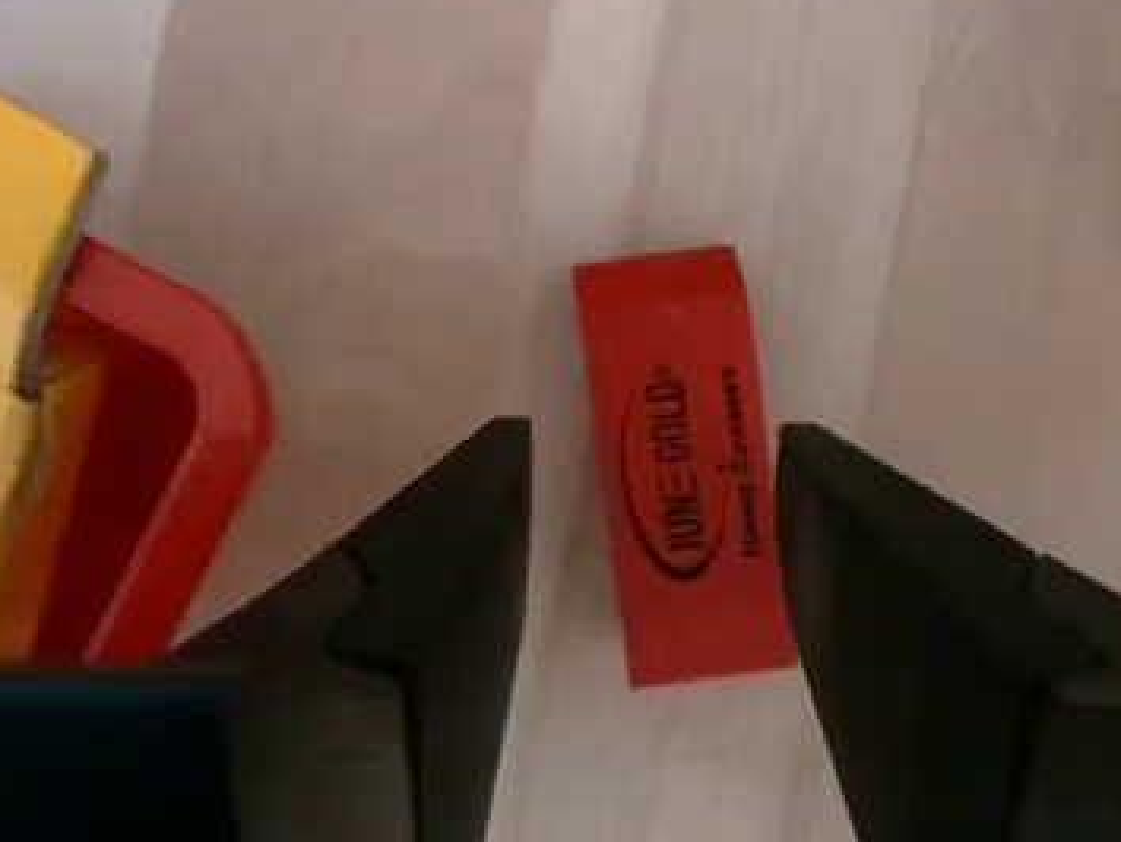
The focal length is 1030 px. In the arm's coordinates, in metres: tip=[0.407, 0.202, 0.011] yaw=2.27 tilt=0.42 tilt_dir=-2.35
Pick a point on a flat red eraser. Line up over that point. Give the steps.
Flat red eraser: at (685, 460)
Spot straight below the gripper: (644, 456)
Offset right in the picture ~ 0.005 m
Offset up in the picture ~ 0.000 m
Picture right, in the arm's axes = (cos(yaw), sin(yaw)) = (cos(2.27), sin(2.27)) = (-0.644, 0.765)
Picture up, in the arm's axes = (-sin(yaw), cos(yaw)) = (-0.765, -0.644)
Move = offset right * picture right + offset up * picture up = 0.005 * (-0.644, 0.765) + 0.000 * (-0.765, -0.644) = (-0.003, 0.004) m
Goal = tip + move = (0.407, 0.202) + (-0.003, 0.004) = (0.404, 0.206) m
Distance to move = sqrt((-0.003)**2 + 0.004**2) = 0.005 m
Lined up before moving (within 0.02 m)? 0.005 < 0.02, so yes
